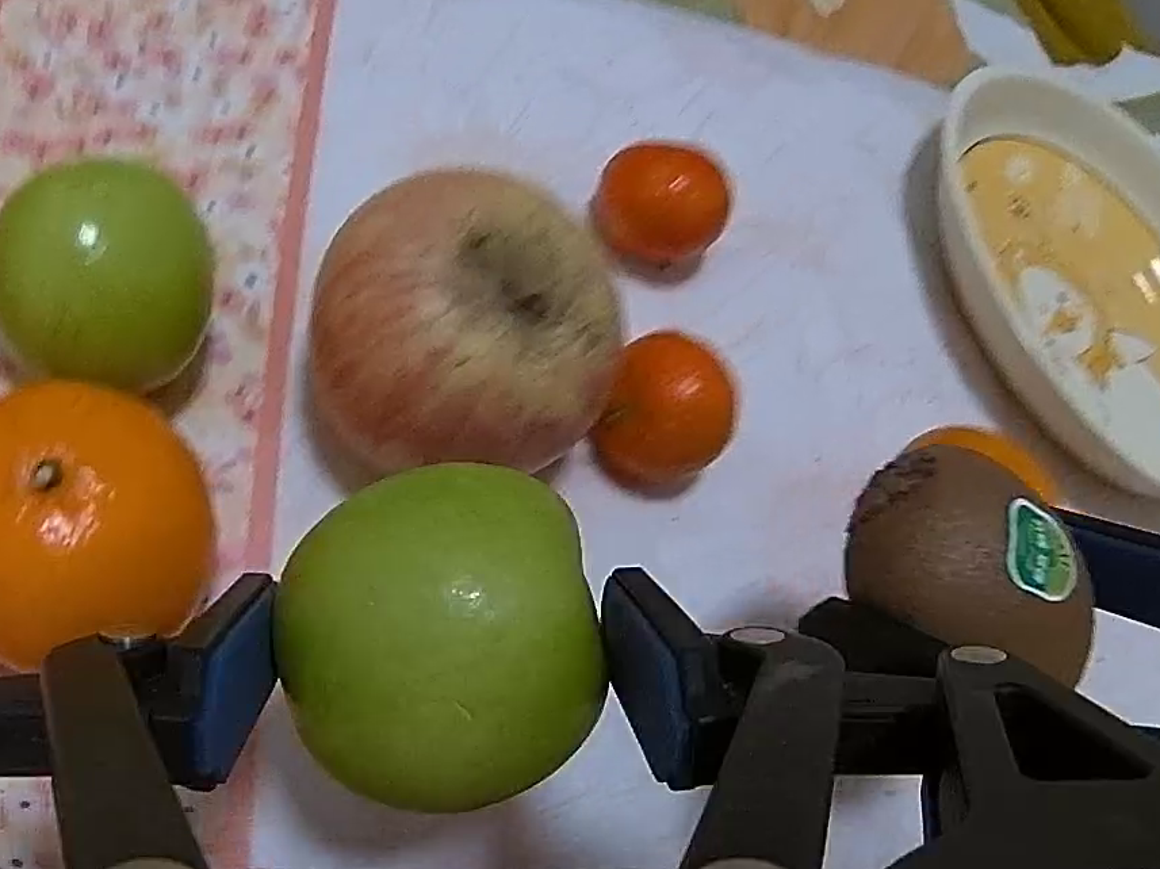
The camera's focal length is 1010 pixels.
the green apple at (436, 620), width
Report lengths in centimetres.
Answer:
Best guess: 4.3 cm.
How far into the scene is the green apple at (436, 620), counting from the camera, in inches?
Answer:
4.9 in, roughly.
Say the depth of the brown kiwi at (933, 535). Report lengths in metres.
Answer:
The brown kiwi at (933, 535) sits about 0.161 m away.
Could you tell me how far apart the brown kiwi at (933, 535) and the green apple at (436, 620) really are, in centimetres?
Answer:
Roughly 9.4 cm in a straight line.
